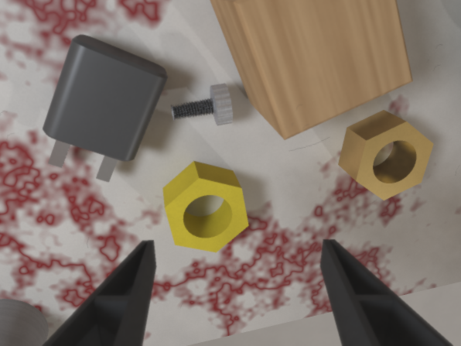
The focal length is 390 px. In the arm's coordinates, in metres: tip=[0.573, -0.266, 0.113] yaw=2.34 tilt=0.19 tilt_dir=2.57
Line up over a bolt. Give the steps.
Bolt: at (208, 106)
Going straight down, the gripper lands at: (196, 137)
Offset right in the image ≈ 0.005 m
Offset up in the image ≈ 0.021 m
Image right, in the arm's axes = (cos(yaw), sin(yaw)) = (cos(2.34), sin(2.34)) = (-0.696, 0.718)
Image up, in the arm's axes = (-sin(yaw), cos(yaw)) = (-0.718, -0.696)
Move = offset right · image right + offset up · image up = 0.005 · (-0.696, 0.718) + 0.021 · (-0.718, -0.696) = (-0.019, -0.011) m
Target = tip + move = (0.573, -0.266) + (-0.019, -0.011) = (0.554, -0.277) m
Length of the move = √((-0.019)² + (-0.011)²) = 0.022 m
Already lined up (within 0.02 m)? 0.022 ≥ 0.02, so no
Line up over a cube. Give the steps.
Cube: at (316, 34)
Going straight down, the gripper lands at: (196, 137)
Offset right in the image ≈ 0.037 m
Offset up in the image ≈ 0.056 m
Image right, in the arm's axes = (cos(yaw), sin(yaw)) = (cos(2.34), sin(2.34)) = (-0.696, 0.718)
Image up, in the arm's axes = (-sin(yaw), cos(yaw)) = (-0.718, -0.696)
Move = offset right · image right + offset up · image up = 0.037 · (-0.696, 0.718) + 0.056 · (-0.718, -0.696) = (-0.066, -0.012) m
Target = tip + move = (0.573, -0.266) + (-0.066, -0.012) = (0.507, -0.278) m
Length of the move = √((-0.066)² + (-0.012)²) = 0.067 m
Already lined up (within 0.02 m)? 0.067 ≥ 0.02, so no
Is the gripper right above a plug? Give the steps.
Plug: at (103, 103)
Going straight down, the gripper lands at: (196, 137)
Offset right in the image ≈ -0.041 m
Offset up in the image ≈ 0.028 m
Image right, in the arm's axes = (cos(yaw), sin(yaw)) = (cos(2.34), sin(2.34)) = (-0.696, 0.718)
Image up, in the arm's axes = (-sin(yaw), cos(yaw)) = (-0.718, -0.696)
Move = offset right · image right + offset up · image up = -0.041 · (-0.696, 0.718) + 0.028 · (-0.718, -0.696) = (0.008, -0.049) m
Target = tip + move = (0.573, -0.266) + (0.008, -0.049) = (0.581, -0.315) m
Length of the move = √(0.008² + (-0.049)²) = 0.050 m
Lined up (within 0.02 m)? 0.050 ≥ 0.02, so no
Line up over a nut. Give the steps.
Nut: at (213, 224)
Going straight down, the gripper lands at: (196, 137)
Offset right in the image ≈ 0.006 m
Offset up in the image ≈ -0.046 m
Image right, in the arm's axes = (cos(yaw), sin(yaw)) = (cos(2.34), sin(2.34)) = (-0.696, 0.718)
Image up, in the arm's axes = (-sin(yaw), cos(yaw)) = (-0.718, -0.696)
Move = offset right · image right + offset up · image up = 0.006 · (-0.696, 0.718) + (-0.046) · (-0.718, -0.696) = (0.029, 0.036) m
Target = tip + move = (0.573, -0.266) + (0.029, 0.036) = (0.602, -0.230) m
Length of the move = √(0.029² + 0.036²) = 0.046 m
Already lined up (within 0.02 m)? 0.046 ≥ 0.02, so no
